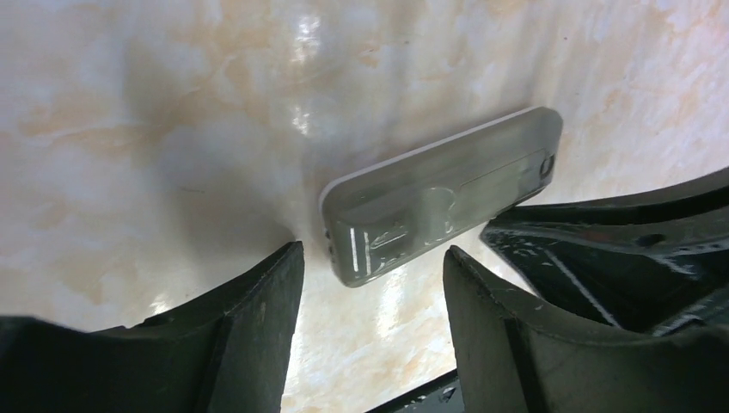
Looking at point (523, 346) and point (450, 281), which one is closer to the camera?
point (523, 346)

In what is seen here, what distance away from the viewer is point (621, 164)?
28.4 cm

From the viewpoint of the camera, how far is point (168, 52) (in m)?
0.099

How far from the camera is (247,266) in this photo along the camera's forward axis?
0.143m

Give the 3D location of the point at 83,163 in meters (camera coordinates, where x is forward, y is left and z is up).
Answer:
(0.100, 0.078, 0.012)

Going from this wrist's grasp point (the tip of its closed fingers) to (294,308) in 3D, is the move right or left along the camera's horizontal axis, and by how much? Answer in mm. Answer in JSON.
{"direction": "left", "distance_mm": 28}

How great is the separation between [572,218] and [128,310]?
18.8cm

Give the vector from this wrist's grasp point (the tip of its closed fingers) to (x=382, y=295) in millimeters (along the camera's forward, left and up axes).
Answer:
(48, -7, -28)

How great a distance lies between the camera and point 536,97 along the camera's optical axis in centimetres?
19.2

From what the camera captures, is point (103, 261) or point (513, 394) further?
point (103, 261)

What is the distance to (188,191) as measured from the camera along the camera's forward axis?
0.118 m

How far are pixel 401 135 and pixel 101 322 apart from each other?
0.127m

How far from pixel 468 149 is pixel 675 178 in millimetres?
331

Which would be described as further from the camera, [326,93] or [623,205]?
[623,205]

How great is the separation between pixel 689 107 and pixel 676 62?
0.243 feet

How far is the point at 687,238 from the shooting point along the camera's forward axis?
125mm

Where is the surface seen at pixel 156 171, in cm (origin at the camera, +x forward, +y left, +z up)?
(11.0, 6.4, 1.0)

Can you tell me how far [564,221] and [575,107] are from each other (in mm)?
79

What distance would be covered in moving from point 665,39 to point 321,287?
0.266 meters

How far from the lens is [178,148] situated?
4.37 inches

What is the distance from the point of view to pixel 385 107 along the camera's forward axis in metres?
0.145

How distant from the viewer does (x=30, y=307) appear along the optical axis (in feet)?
0.356

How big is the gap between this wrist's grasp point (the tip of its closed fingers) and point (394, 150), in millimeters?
45

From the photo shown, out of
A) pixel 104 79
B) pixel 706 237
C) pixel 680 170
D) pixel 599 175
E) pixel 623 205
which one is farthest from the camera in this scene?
pixel 680 170

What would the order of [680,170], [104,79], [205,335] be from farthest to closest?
[680,170], [104,79], [205,335]

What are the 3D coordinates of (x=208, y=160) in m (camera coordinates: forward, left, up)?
(0.117, 0.051, 0.015)

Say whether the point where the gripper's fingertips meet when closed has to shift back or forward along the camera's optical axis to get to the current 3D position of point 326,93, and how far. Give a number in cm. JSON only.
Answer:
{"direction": "back", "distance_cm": 2.1}
